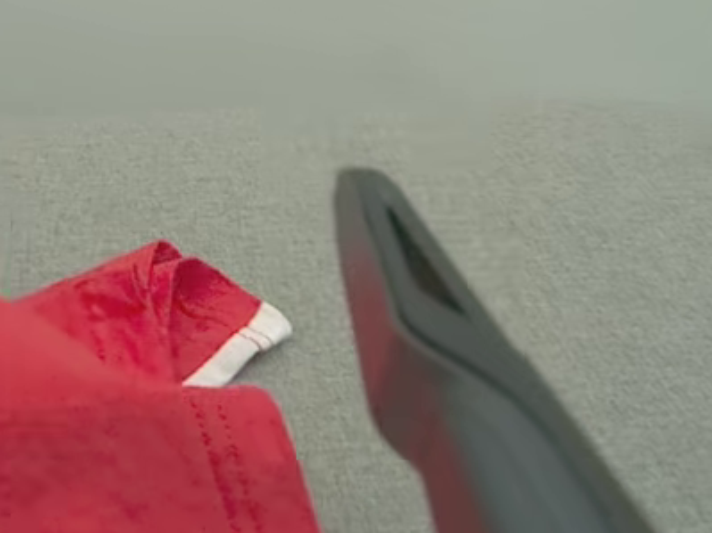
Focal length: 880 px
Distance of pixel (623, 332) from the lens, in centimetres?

31.4 centimetres

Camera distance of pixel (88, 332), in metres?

0.245 metres

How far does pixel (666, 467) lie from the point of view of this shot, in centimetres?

27.0 centimetres

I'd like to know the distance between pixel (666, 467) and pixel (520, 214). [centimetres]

12.0 centimetres

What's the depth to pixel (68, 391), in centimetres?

19.4 centimetres

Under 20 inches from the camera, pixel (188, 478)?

yes

